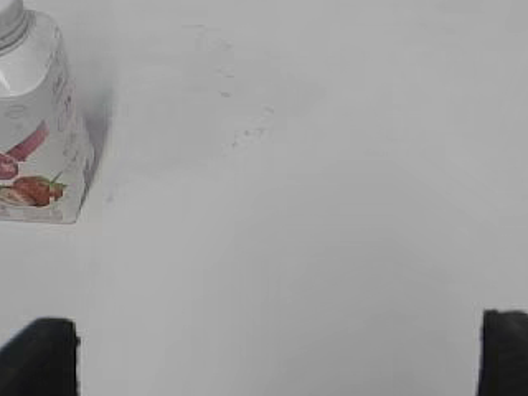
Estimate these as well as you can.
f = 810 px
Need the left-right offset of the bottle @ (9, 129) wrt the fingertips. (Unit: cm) left by 11.7 centimetres
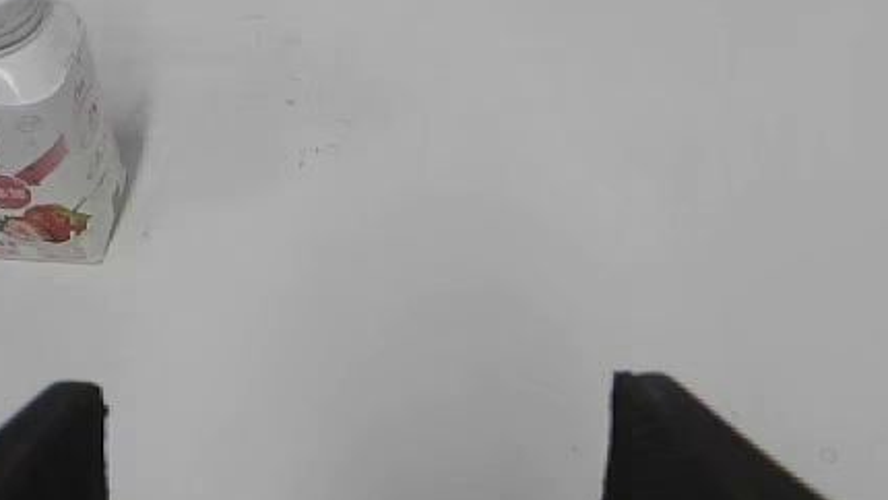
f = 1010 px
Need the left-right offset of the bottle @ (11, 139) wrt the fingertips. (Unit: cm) left by 11.9 centimetres
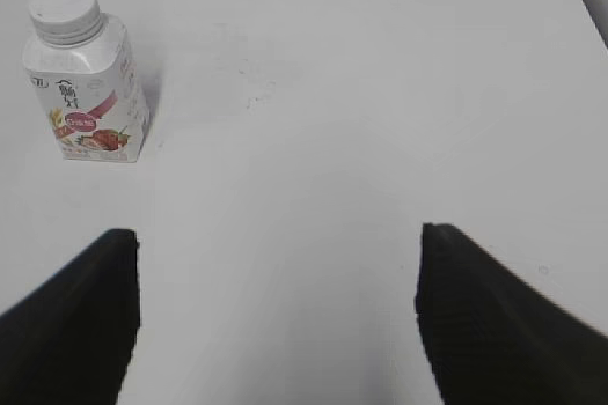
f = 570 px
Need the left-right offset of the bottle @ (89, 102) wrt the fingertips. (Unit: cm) left by 11.8 centimetres
